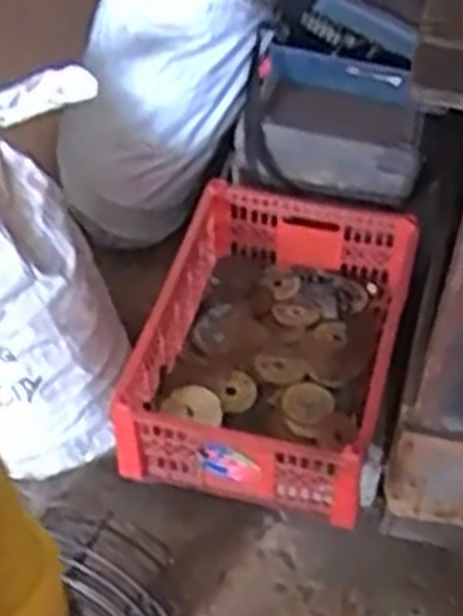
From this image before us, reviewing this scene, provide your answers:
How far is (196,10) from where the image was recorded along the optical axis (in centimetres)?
144.5

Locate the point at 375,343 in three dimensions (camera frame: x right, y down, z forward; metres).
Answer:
(0.206, 0.051, 1.476)

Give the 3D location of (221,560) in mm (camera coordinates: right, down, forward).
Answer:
(-13, 349, 1419)

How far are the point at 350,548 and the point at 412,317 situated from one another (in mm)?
345

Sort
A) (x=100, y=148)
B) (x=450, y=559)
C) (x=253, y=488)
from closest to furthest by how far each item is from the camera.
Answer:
(x=253, y=488), (x=450, y=559), (x=100, y=148)

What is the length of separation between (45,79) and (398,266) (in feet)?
1.841

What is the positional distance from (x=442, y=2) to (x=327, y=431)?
575 mm

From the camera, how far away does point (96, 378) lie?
142.2 cm

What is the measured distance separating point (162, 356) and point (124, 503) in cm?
25.5

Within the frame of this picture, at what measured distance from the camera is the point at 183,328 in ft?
4.656

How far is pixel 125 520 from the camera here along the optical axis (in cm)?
138.1

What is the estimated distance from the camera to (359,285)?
1.531m

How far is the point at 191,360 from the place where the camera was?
4.731 feet

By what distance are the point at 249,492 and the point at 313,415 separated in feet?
0.456

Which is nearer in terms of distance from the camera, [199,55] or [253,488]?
[253,488]

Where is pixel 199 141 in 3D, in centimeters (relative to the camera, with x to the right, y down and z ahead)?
(-4.7, -24.8, 156.9)

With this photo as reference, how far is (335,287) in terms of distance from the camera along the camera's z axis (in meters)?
1.529

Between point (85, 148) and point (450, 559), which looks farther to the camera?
point (85, 148)

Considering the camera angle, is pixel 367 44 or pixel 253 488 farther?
pixel 367 44

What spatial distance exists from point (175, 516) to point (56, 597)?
904 mm

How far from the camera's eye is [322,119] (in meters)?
1.521

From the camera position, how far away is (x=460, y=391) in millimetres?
1219

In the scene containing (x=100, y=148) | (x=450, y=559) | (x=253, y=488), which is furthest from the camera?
(x=100, y=148)
